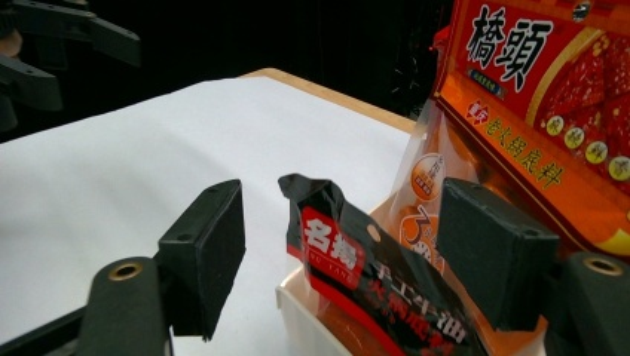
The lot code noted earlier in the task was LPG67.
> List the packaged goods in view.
black-and-red packet, large red-orange bag, clear bag with orange print
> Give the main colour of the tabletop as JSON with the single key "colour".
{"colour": "white"}
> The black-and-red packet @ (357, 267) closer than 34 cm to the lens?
yes
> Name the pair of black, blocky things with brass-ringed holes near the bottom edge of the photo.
gripper fingers
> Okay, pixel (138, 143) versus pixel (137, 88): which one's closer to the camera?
pixel (138, 143)
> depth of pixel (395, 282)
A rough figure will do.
14 cm
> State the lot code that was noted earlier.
The lot code noted earlier was LPG67.
